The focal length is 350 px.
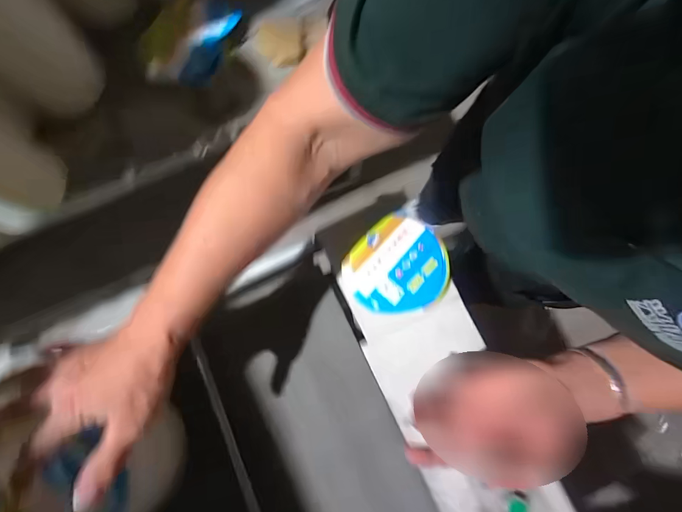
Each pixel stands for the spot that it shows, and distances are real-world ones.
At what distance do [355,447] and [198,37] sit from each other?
0.653 m

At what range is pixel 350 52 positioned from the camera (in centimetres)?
20.4

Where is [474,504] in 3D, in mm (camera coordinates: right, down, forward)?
(155, 289, 411)

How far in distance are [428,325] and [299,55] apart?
0.489 meters

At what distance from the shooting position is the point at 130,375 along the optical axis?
0.255 meters

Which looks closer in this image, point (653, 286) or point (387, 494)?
point (653, 286)

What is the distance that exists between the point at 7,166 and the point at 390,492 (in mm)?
716

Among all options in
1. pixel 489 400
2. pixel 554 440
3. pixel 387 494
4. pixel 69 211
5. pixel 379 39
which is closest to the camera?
pixel 379 39

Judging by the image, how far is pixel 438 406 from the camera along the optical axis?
12.31 inches

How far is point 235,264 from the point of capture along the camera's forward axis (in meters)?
0.272

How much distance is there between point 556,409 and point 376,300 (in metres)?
0.203

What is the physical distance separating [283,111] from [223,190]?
0.235ft

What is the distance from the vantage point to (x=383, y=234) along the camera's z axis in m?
0.434

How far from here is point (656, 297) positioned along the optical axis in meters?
0.227

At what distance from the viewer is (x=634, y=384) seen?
0.987ft

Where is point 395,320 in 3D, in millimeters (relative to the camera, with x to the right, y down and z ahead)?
(68, 81, 444)

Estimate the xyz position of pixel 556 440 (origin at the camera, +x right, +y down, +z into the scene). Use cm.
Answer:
(16.7, 14.3, 27.4)

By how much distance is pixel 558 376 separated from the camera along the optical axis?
11.75 inches

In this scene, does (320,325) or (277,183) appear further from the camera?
(320,325)

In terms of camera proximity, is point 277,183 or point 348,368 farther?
point 348,368

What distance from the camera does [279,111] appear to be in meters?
0.250

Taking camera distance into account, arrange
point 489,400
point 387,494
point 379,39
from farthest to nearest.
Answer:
point 387,494, point 489,400, point 379,39

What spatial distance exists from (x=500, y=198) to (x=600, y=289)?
0.119 metres
